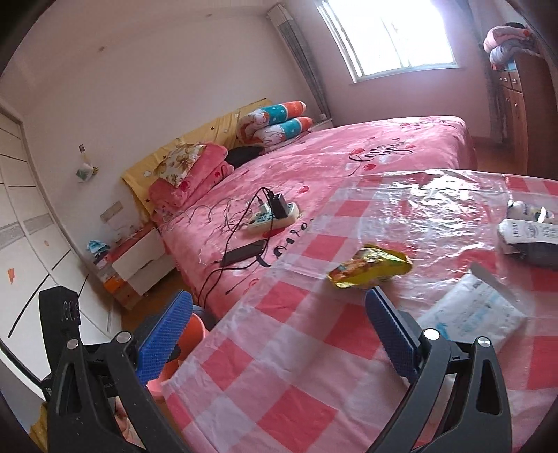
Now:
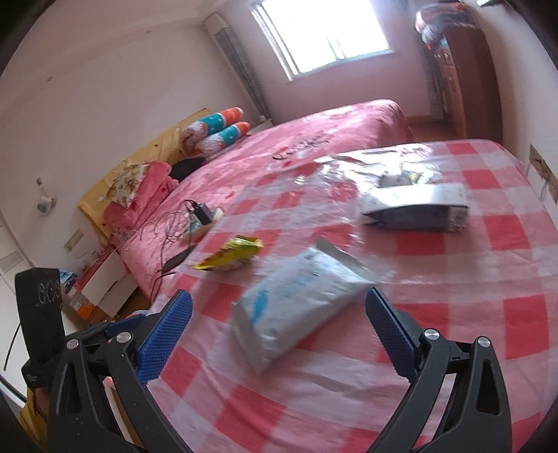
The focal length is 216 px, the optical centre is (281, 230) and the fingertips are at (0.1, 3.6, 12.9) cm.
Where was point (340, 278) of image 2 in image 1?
[508, 312]
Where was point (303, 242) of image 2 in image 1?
[450, 265]
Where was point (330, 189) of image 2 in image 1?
[455, 206]
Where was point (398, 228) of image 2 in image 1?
[533, 263]
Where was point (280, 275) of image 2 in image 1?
[453, 305]
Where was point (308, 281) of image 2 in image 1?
[485, 313]
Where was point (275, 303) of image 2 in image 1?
[458, 339]
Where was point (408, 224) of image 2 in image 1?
[544, 260]
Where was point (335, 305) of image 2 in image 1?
[506, 339]
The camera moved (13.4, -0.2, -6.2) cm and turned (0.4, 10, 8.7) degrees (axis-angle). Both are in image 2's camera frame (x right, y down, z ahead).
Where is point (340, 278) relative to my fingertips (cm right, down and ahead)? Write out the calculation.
In image 1: (508, 312)
Lens distortion: too large to triangulate
Depth ~ 18.8 cm
Right of the camera ~ 5.4 cm
Down from the camera ~ 4.4 cm
From the fingertips = (right, down, depth) - fingertips = (5.4, 4.4, 18.8) - (0.1, 3.6, 12.9) = (5.3, 0.8, 5.9) cm
Would the fingertips close on that exact spot? no
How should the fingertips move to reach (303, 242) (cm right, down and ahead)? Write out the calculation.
In image 1: (450, 265)
Lens distortion: too large to triangulate
Depth ~ 28.3 cm
Right of the camera = (x - centre x) * depth / focal length = (303 - 281) * 28.3 / 216 = 2.9 cm
Down from the camera = (y - centre y) * depth / focal length = (242 - 230) * 28.3 / 216 = 1.6 cm
From the fingertips = (right, down, depth) - fingertips = (2.9, 1.6, 28.3) - (0.1, 3.6, 12.9) = (2.8, -2.0, 15.4) cm
Would the fingertips close on that exact spot? no
